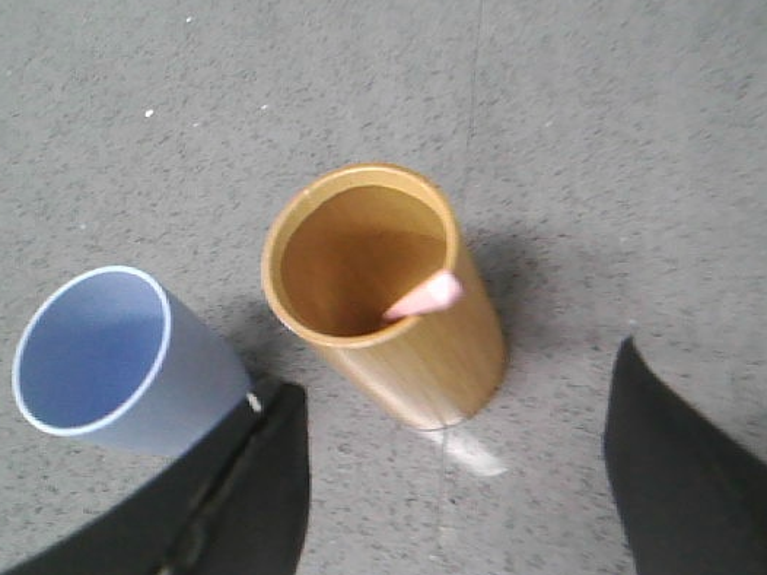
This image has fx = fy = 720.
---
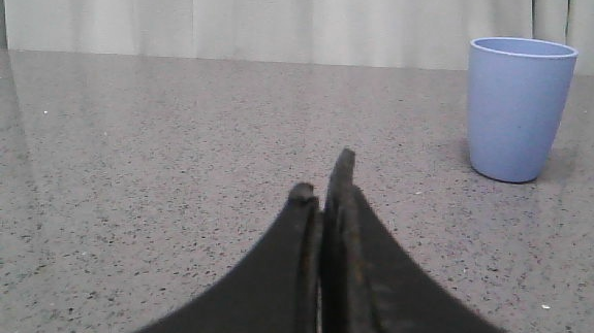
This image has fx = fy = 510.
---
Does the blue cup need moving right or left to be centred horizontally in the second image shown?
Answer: left
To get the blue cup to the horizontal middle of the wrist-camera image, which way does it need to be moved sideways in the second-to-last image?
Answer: right
